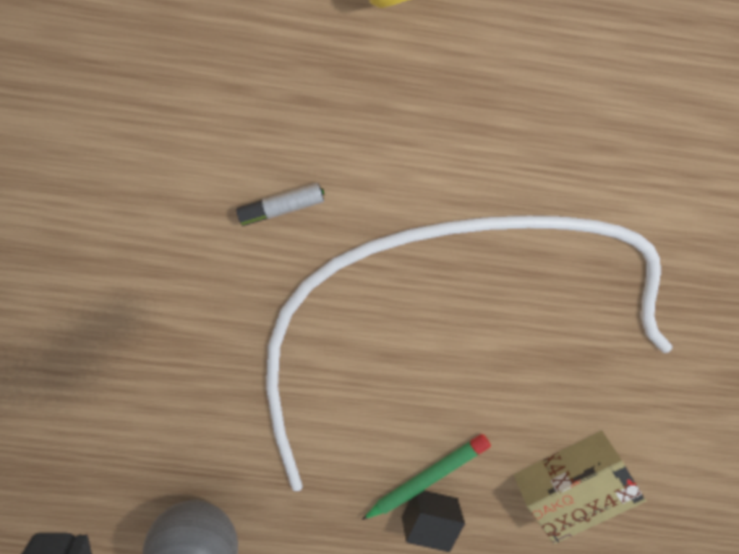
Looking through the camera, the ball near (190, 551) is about 35.1 centimetres away.
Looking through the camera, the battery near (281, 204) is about 30.9 centimetres away.
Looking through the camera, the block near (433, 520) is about 39.1 centimetres away.
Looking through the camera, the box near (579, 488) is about 38.0 centimetres away.
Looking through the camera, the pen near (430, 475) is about 39.3 centimetres away.
